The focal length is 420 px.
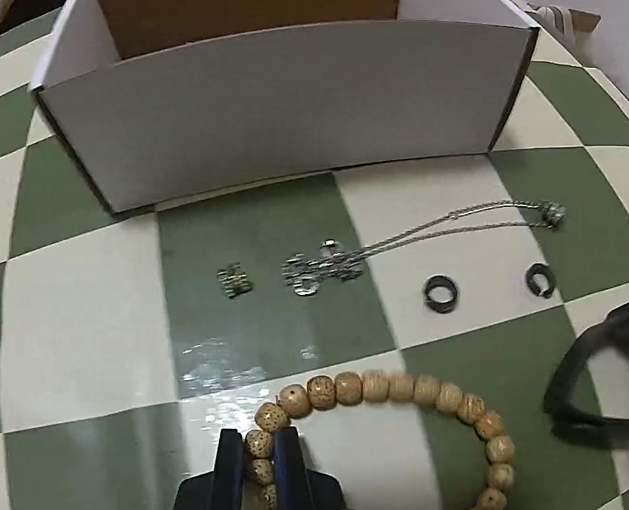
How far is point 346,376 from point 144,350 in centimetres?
6.9

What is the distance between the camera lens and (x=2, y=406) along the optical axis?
0.12m

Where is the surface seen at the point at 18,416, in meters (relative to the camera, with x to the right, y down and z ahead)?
(-0.107, 0.056, 0.118)

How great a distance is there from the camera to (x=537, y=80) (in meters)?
0.23

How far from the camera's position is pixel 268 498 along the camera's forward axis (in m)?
0.11

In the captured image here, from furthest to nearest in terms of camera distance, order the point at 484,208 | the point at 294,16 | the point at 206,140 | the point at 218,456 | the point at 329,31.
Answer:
the point at 294,16 → the point at 484,208 → the point at 206,140 → the point at 329,31 → the point at 218,456

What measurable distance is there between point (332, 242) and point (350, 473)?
0.267ft

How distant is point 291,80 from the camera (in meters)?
0.13

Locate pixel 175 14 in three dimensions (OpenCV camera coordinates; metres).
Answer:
(-0.070, -0.138, 0.199)

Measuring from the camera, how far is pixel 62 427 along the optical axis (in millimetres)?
118

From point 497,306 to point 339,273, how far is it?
61mm

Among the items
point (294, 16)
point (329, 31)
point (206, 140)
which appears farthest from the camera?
point (294, 16)

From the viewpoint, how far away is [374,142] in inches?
6.57

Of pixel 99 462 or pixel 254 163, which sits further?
pixel 254 163

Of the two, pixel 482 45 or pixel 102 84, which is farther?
pixel 482 45

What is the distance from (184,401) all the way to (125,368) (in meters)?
0.03

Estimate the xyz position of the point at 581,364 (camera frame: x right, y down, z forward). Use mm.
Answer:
(104, 36, 134)

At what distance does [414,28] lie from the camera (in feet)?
0.40

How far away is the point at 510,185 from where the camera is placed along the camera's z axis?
0.580 feet

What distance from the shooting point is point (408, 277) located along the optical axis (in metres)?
0.15

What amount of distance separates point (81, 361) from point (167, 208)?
2.76 inches

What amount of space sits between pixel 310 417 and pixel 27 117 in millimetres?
234

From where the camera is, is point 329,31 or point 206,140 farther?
point 206,140
